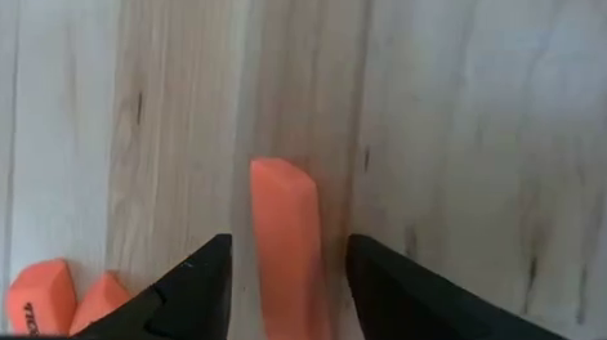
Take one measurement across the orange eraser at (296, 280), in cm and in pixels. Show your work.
Physical span ≈ 1.5 cm
Edge pixels: (260, 284), (322, 278)
Span in the image = √((322 - 260)² + (284 - 278)²) = 62 px
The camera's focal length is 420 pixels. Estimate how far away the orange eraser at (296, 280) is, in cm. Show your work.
Depth = focal length · physical span / span in the image = 420 · 1.5 / 62 = 10.2 cm
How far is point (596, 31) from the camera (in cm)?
8.3
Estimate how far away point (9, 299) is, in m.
0.137
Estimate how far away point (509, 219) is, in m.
0.091
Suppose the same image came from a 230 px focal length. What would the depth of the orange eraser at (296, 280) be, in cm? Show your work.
Depth = focal length · physical span / span in the image = 230 · 1.5 / 62 = 5.6 cm
